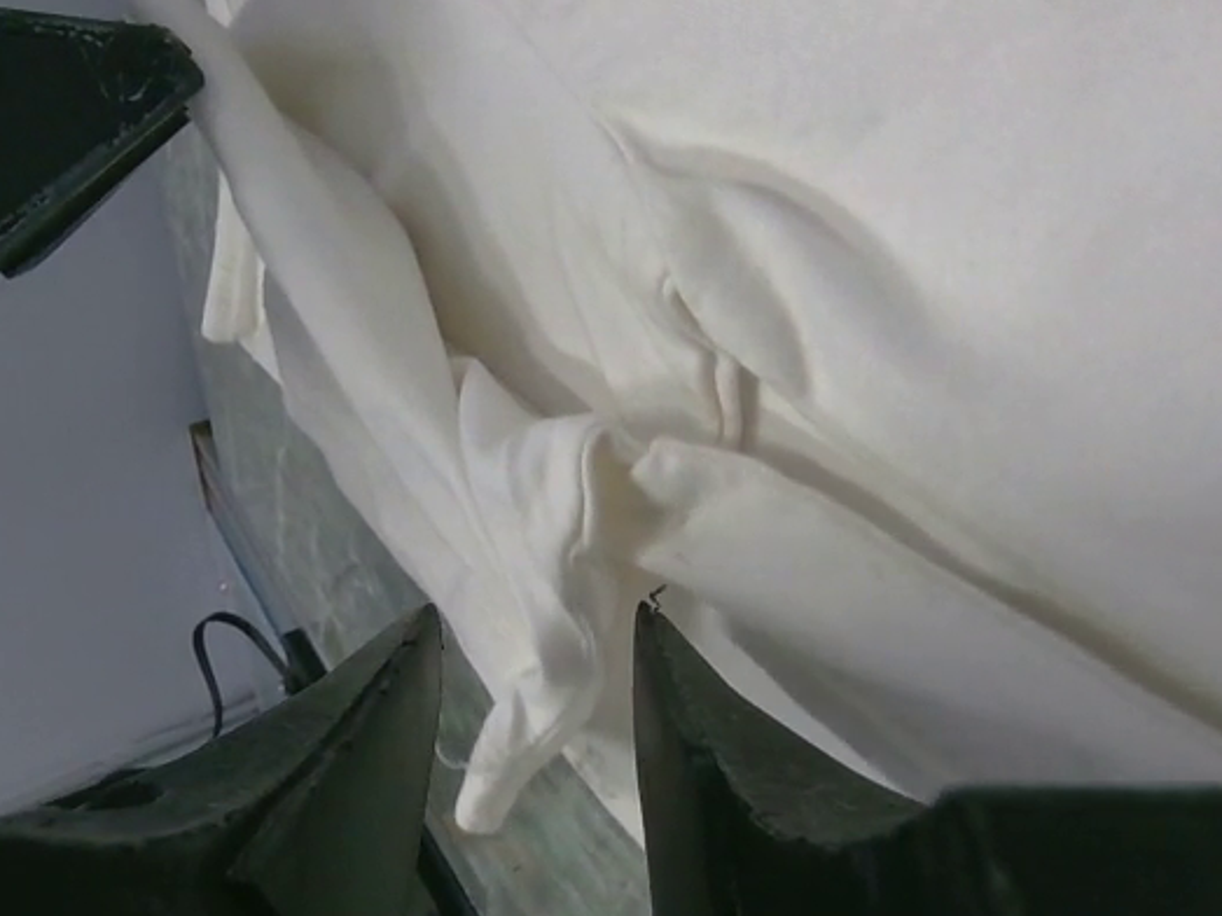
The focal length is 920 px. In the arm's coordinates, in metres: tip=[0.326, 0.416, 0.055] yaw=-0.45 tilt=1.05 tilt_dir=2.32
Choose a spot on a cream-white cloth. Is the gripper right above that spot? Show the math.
Cream-white cloth: pixel (853, 318)
Spot straight below the gripper: (583, 609)
Offset right in the image ≈ 0.031 m
Offset up in the image ≈ 0.056 m
Image right, in the arm's axes = (cos(yaw), sin(yaw)) = (cos(-0.45), sin(-0.45)) = (0.900, -0.435)
Image up, in the arm's axes = (-sin(yaw), cos(yaw)) = (0.435, 0.900)
Move = offset right · image right + offset up · image up = 0.031 · (0.900, -0.435) + 0.056 · (0.435, 0.900) = (0.052, 0.037) m
Goal = tip + move = (0.326, 0.416) + (0.052, 0.037) = (0.378, 0.453) m
Distance to move = √(0.052² + 0.037²) = 0.064 m
Lined up (within 0.02 m)? 0.064 ≥ 0.02, so no
